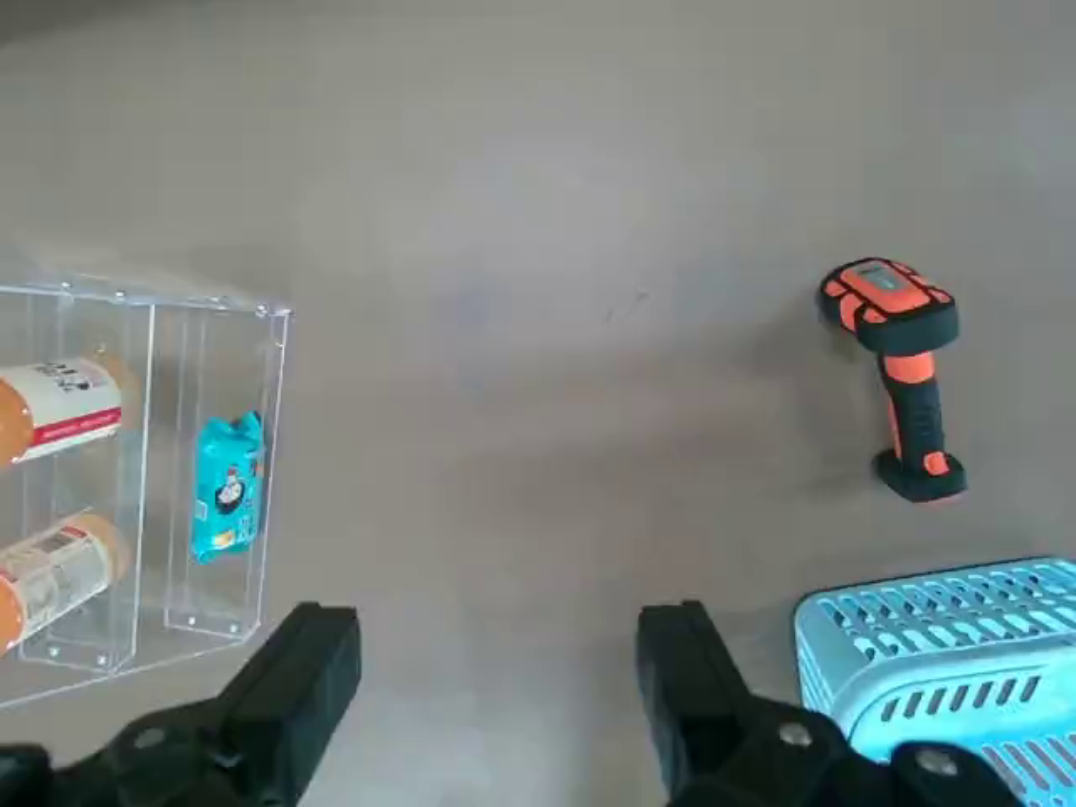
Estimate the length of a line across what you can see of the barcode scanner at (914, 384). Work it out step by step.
Physical span ≈ 20.1 cm
Endpoints: (871, 257), (952, 496)
Span in pixels = √((952 − 871)² + (496 − 257)²) = 252 px
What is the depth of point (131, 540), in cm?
61.2
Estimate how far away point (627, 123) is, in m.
0.531
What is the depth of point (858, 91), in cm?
52.1
